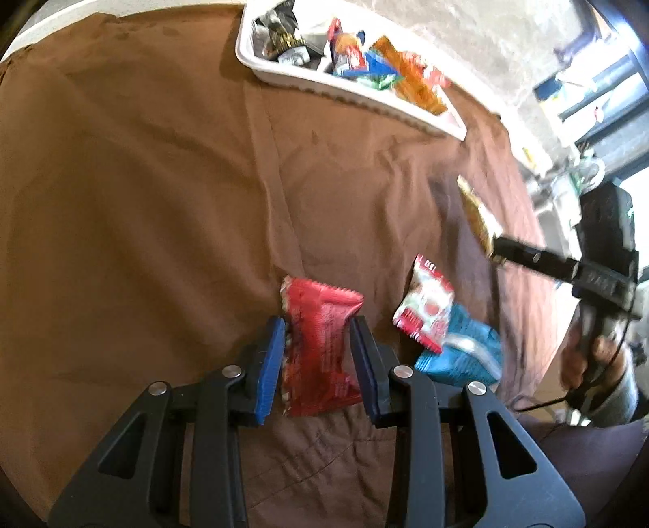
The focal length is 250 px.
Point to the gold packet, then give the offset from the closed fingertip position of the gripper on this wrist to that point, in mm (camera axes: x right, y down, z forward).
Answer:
[478,215], offset (134, -73, 43)

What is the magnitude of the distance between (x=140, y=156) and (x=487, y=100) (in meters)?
0.653

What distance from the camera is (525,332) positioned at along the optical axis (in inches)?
9.51

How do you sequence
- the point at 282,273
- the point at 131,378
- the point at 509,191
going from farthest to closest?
1. the point at 509,191
2. the point at 282,273
3. the point at 131,378

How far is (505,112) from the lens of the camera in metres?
0.427

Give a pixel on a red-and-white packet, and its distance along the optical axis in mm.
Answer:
[426,308], 153 mm

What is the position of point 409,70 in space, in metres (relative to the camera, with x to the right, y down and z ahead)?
(0.104, -0.216, 0.207)

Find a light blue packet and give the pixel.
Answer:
(462, 353)

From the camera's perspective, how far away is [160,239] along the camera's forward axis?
106 mm

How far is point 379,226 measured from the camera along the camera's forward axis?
0.168 metres

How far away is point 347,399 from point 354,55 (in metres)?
0.247

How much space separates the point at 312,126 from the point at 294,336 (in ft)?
0.487

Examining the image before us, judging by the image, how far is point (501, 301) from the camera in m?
0.222

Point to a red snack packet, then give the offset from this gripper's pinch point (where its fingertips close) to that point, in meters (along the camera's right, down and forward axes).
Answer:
[320,345], offset (0.002, 0.005, -0.017)

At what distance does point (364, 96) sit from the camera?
175 mm

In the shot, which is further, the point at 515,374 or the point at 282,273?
the point at 515,374

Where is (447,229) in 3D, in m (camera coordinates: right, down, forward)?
(0.118, -0.029, 0.204)

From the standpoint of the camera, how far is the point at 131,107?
109 millimetres

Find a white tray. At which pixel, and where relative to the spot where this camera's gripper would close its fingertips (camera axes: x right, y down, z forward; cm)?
(284, 75), offset (-2.5, -17.6, 2.0)

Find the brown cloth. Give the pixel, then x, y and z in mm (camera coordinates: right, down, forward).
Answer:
[142,203], at (-91, -30, 105)

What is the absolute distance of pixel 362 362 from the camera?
8.9 cm

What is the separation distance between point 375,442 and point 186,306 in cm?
13.2

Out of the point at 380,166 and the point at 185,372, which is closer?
the point at 185,372
